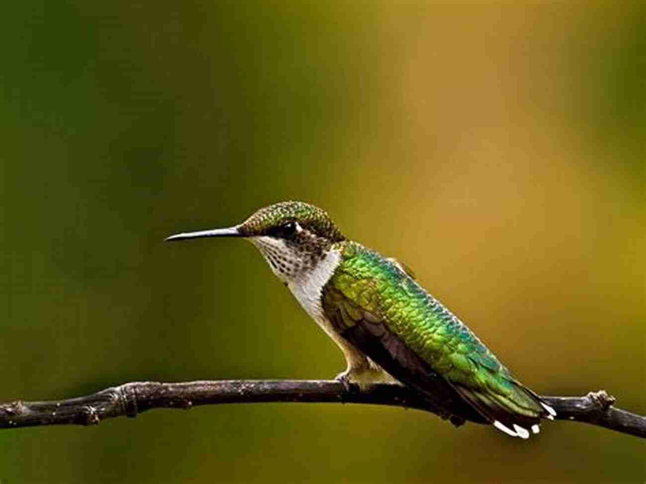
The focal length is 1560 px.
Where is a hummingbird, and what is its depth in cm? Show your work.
Location: (385, 321)
Edges: (250, 217), (537, 431)
Size in the image = √((537 − 250)² + (431 − 217)²) = 358 px
Real size ≈ 6.6 cm
Distance = focal length × real size / size in the image = 1560 × 6.6 / 358 = 28.8 cm
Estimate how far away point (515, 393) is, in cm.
26.1
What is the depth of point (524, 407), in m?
0.26
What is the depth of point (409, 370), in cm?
27.9
